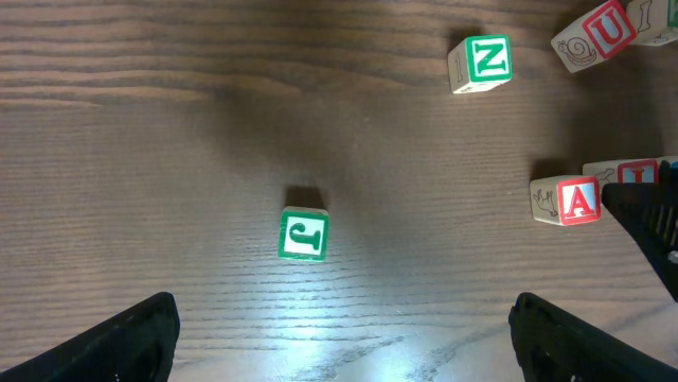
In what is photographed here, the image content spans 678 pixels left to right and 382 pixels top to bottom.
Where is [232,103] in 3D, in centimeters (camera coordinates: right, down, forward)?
(-7.5, -6.0, 23.4)

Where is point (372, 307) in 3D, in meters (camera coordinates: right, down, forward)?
(0.022, 0.084, 0.250)

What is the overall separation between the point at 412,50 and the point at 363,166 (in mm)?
89

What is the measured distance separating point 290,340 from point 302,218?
9.7 cm

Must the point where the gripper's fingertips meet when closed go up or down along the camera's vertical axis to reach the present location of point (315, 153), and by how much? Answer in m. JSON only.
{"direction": "up", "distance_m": 0.060}

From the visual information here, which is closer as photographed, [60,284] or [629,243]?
[60,284]

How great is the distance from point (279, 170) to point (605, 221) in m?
0.25

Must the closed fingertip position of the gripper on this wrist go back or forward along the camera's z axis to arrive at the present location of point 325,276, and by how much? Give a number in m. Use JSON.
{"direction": "forward", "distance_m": 0.150}

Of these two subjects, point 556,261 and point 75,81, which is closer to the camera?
point 75,81

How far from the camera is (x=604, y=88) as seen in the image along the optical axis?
25.7cm

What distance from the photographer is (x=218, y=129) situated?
0.768 ft

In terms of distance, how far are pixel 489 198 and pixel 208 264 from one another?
0.21m

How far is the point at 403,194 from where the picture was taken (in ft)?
0.81

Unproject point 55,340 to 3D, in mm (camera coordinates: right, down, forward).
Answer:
(-194, 100, 231)

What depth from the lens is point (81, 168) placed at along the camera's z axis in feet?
0.75

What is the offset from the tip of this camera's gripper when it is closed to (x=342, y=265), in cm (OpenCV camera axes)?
(0.2, 1.9, 15.1)

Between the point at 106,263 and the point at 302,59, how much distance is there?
19.3 centimetres

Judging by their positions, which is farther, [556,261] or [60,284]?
[556,261]

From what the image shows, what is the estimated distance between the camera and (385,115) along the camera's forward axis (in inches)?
9.60

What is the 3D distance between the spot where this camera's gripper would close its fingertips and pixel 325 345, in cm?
17.2

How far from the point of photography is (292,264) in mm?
243

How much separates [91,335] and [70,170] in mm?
208

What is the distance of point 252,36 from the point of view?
23.3cm

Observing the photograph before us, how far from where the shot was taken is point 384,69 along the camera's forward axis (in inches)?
9.54

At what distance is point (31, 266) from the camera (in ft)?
0.75
